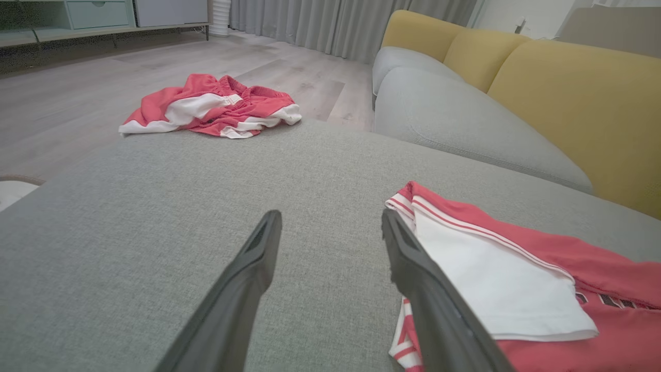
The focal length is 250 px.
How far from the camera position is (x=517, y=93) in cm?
118.1

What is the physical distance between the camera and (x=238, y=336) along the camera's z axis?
0.062 meters

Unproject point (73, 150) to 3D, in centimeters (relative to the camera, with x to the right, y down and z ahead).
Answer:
(-86.9, -15.8, 81.4)

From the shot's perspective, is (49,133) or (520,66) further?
(520,66)

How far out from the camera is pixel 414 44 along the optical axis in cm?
245.8

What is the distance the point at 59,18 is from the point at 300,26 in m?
2.666

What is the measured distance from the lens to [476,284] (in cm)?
21.7

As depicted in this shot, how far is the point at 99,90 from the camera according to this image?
1189 millimetres

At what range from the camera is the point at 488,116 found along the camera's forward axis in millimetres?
807

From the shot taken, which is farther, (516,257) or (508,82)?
(508,82)

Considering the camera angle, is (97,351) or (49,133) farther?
(49,133)

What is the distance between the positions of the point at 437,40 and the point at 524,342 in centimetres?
288.3

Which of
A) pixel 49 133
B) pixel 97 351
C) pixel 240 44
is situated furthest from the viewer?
pixel 240 44

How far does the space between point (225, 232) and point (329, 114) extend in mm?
1468

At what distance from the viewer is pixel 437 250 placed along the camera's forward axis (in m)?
0.241

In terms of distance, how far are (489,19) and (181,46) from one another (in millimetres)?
2927

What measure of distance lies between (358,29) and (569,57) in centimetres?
288.6

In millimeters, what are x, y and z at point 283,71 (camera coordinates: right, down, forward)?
(-401, -1089, 2165)

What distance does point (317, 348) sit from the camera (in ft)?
0.553

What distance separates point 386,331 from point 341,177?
180 mm

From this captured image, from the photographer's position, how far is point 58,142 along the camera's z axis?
832 mm

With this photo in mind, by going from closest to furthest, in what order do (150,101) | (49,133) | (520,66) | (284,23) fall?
(150,101), (49,133), (520,66), (284,23)

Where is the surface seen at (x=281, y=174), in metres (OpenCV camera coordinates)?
(-0.056, -0.026, 0.293)
